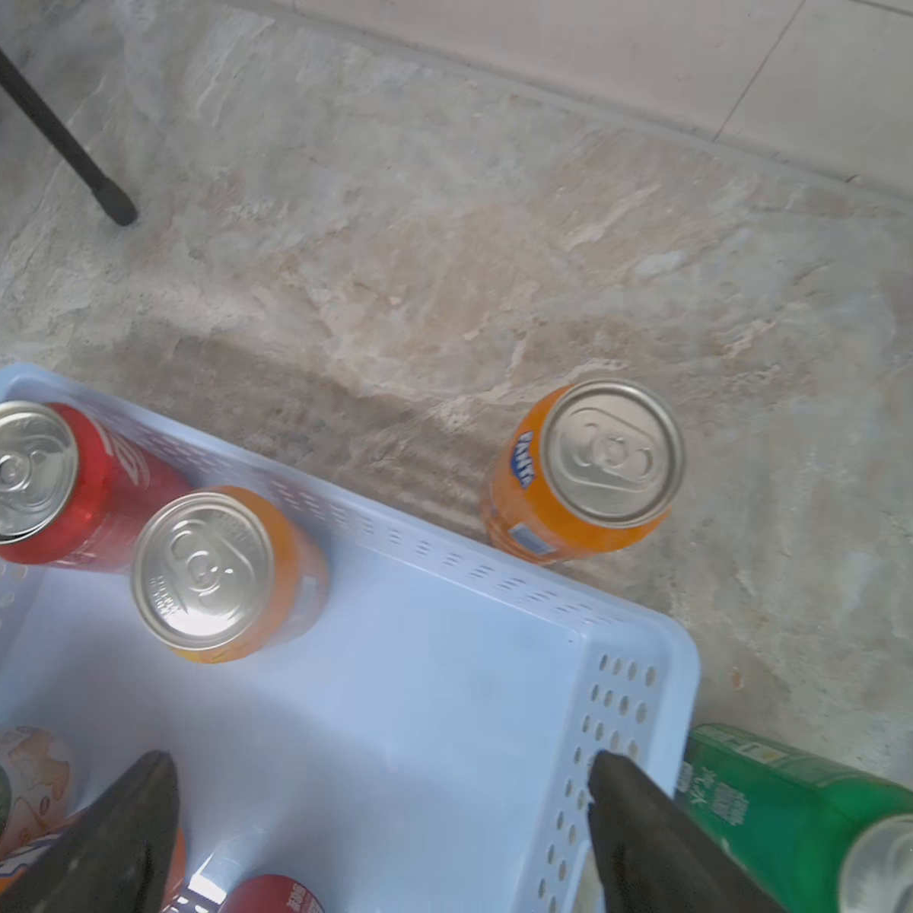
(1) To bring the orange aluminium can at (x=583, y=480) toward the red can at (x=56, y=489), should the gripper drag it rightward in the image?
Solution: No
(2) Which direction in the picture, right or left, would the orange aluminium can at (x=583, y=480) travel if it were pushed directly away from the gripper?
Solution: Right
